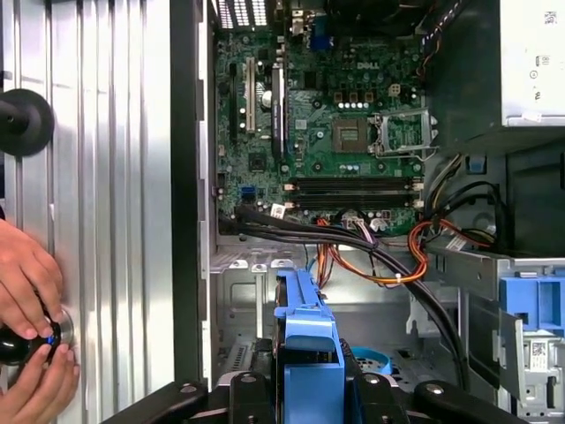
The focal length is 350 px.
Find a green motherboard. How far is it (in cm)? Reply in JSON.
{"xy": [338, 86], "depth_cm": 41.5}
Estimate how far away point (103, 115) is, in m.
0.433
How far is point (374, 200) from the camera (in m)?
0.410
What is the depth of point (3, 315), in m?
0.373
